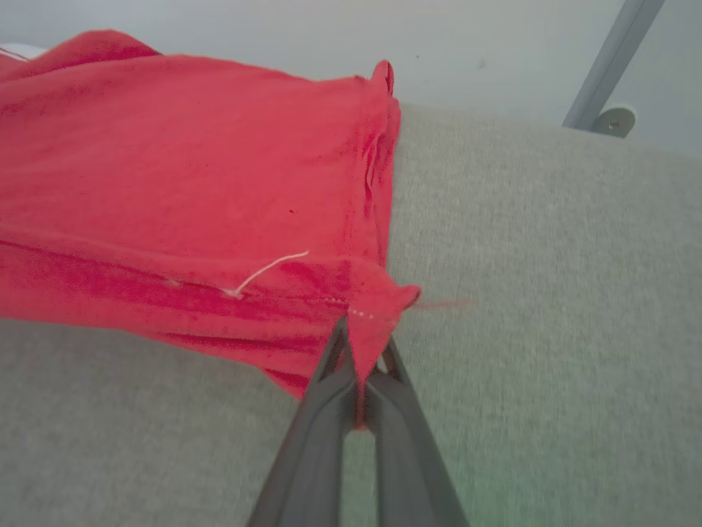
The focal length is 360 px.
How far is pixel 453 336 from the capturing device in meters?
0.16

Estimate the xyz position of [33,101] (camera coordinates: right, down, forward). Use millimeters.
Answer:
(-211, -108, 232)

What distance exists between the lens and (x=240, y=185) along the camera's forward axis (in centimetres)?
20.4

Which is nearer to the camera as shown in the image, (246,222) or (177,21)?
(246,222)

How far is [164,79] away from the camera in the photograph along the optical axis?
0.26 m

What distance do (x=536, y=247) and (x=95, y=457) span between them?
0.729 ft

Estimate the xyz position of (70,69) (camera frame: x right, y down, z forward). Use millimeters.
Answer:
(-196, -135, 245)

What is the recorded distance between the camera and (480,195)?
208 mm

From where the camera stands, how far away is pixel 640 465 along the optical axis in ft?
0.46

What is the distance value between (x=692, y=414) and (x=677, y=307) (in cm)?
5.4

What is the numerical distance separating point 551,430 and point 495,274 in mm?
73

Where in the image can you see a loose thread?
(257, 277)

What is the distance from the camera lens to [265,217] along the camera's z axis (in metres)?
0.19

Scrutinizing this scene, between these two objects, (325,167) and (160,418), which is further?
(325,167)

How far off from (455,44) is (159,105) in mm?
277

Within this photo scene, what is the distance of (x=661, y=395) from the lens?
15.3 cm

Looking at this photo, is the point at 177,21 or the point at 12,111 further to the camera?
the point at 177,21

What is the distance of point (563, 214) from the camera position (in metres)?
0.20
